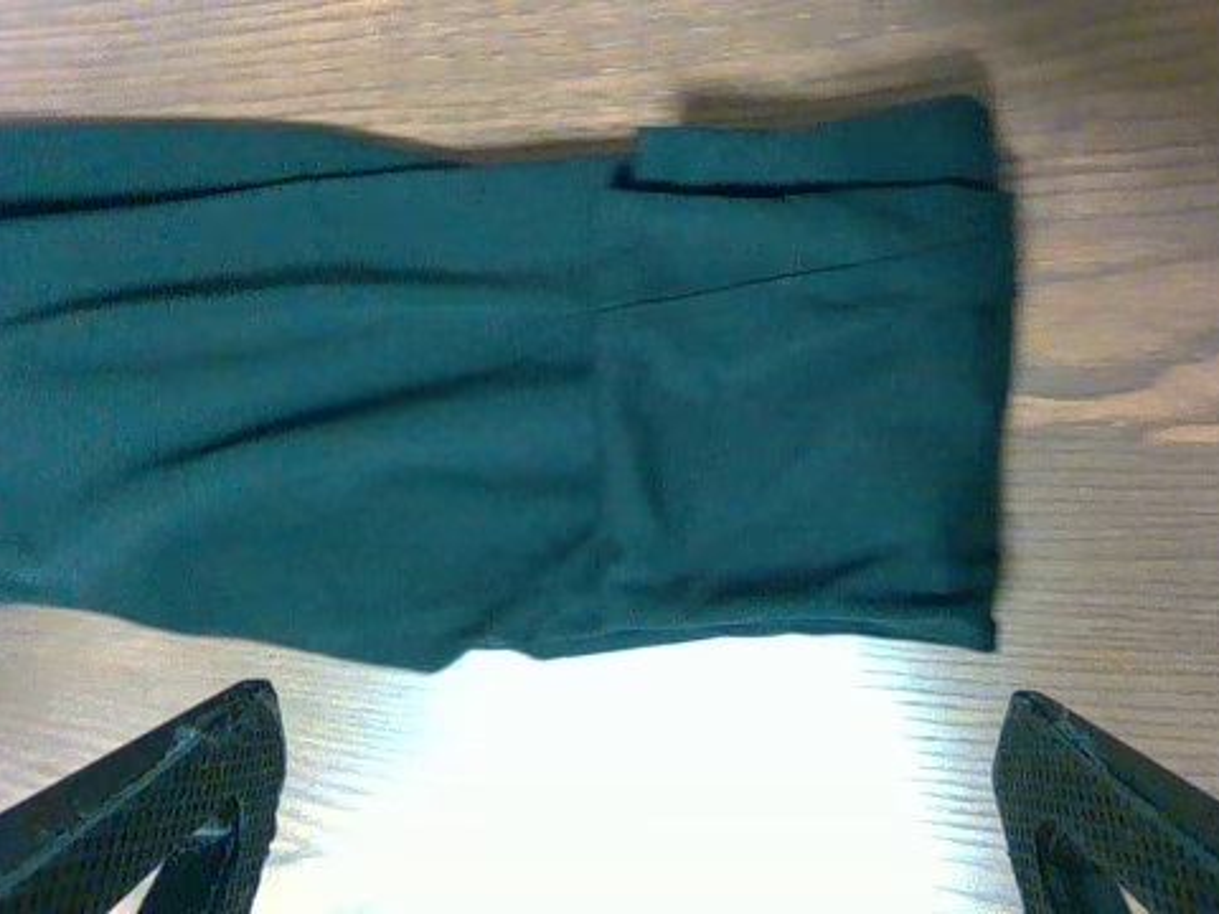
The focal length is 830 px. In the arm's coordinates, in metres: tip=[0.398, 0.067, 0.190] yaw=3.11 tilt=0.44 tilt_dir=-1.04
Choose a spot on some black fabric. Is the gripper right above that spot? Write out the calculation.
Black fabric: pixel (306, 389)
Where the gripper would land: (780, 522)
Offset right in the image ≈ -0.182 m
Offset up in the image ≈ 0.045 m
Image right, in the arm's axes = (cos(yaw), sin(yaw)) = (cos(3.11), sin(3.11)) = (-1.000, 0.032)
Image up, in the arm's axes = (-sin(yaw), cos(yaw)) = (-0.032, -1.000)
Move = offset right × image right + offset up × image up = -0.182 × (-1.000, 0.032) + 0.045 × (-0.032, -1.000) = (0.181, -0.051) m
Goal = tip + move = (0.398, 0.067) + (0.181, -0.051) = (0.579, 0.016) m
Distance to move = √(0.181² + (-0.051)²) = 0.188 m
Lined up (within 0.02 m)? 0.188 ≥ 0.02, so no
